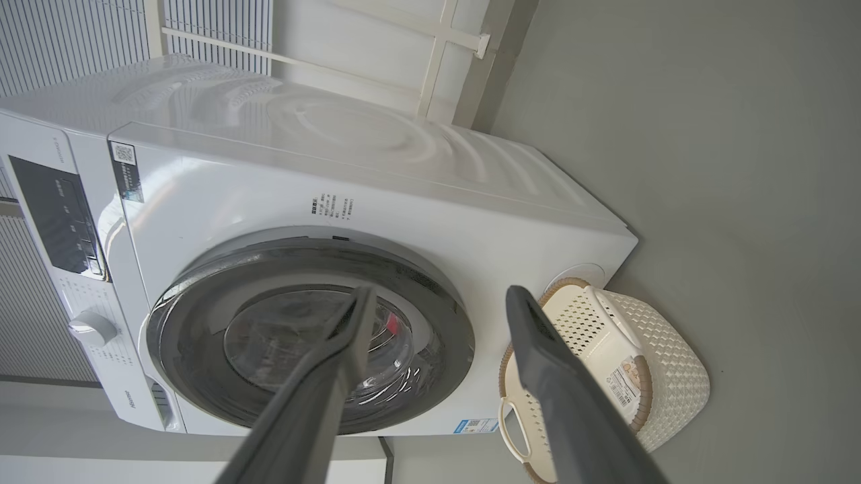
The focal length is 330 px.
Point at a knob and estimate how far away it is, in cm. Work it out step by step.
Pixel: (91, 330)
Edges: (78, 314), (106, 343)
Span in the image = sqrt((106 - 78)^2 + (343 - 314)^2) = 40 px
Actual span: about 5.7 cm
Distance = focal length * actual span / span in the image = 330 * 5.7 / 40 = 47.0 cm
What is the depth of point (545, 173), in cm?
69.6
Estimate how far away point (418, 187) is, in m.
0.446
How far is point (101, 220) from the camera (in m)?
0.384
